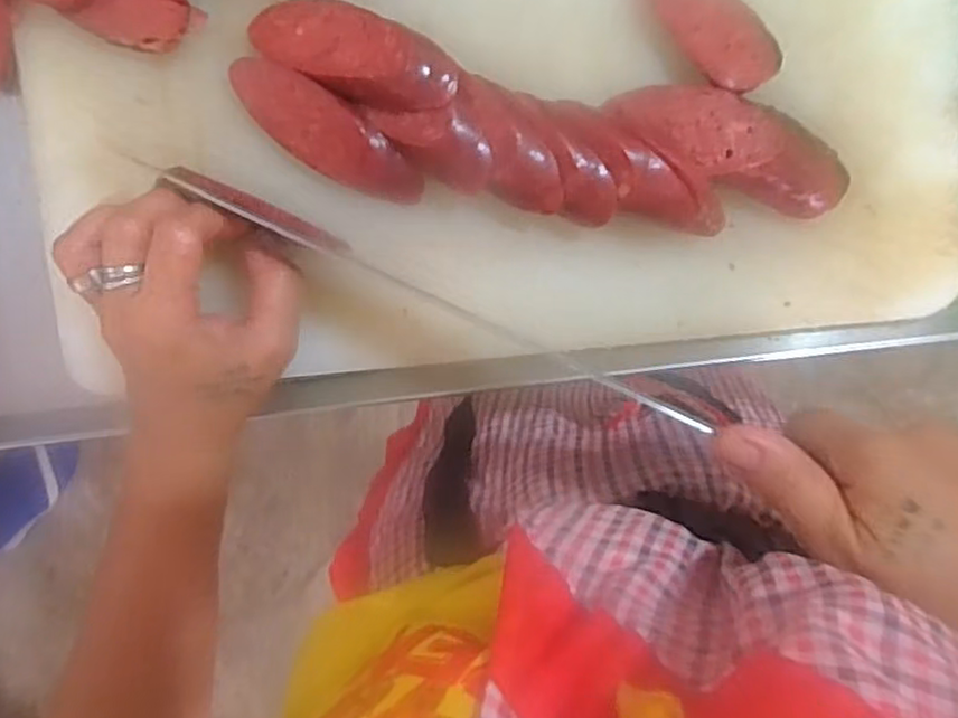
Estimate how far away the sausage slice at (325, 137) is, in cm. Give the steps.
Opposite edges: (232, 64), (415, 201)
True span: about 10.6 cm
Apparent span = sqrt((415 - 232)^2 + (201 - 64)^2) = 229 px
Focal length: about 750 px
Distance from the camera = focal length * true span / apparent span = 750 * 10.6 / 229 = 34.7 cm
